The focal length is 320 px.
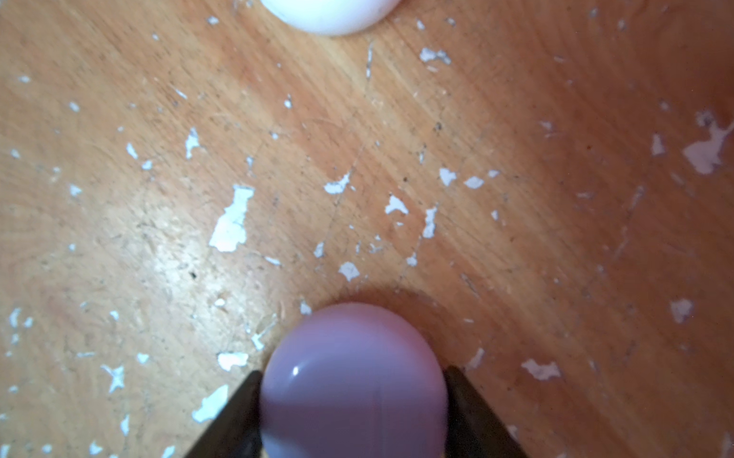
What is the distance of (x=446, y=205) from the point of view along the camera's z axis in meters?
0.096

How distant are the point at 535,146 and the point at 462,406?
0.228 feet

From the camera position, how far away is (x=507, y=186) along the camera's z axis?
0.096 m

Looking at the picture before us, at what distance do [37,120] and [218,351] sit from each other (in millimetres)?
84

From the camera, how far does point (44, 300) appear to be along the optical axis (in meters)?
0.096

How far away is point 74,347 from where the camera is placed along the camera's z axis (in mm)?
98

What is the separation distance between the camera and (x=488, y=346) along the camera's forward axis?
10.2 centimetres

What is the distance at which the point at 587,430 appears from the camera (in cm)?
10.6

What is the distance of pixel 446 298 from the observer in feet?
0.327

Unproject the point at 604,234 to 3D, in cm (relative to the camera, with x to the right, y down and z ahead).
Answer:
(7.0, 0.1, 9.9)

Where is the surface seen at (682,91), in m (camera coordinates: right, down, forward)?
(0.091, -0.038, 0.094)

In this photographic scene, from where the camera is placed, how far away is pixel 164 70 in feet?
0.291

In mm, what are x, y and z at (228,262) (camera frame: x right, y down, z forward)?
(-42, 9, 96)

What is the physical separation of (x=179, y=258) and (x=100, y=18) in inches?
2.75

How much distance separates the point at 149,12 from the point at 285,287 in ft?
0.280

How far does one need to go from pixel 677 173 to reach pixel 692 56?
31 mm

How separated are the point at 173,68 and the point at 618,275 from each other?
0.472 ft

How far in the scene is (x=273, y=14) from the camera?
8.8 centimetres
